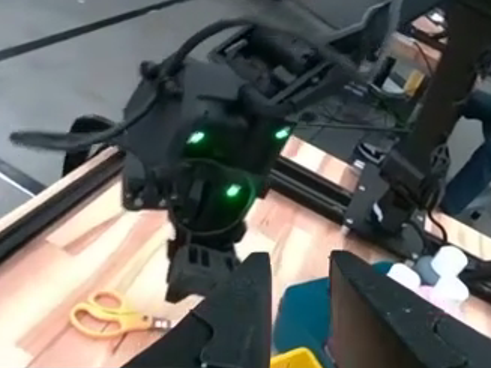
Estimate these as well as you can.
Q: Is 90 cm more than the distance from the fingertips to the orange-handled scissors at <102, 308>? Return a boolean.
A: true
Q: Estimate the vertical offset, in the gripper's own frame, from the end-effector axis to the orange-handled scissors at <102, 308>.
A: 22.1 cm down
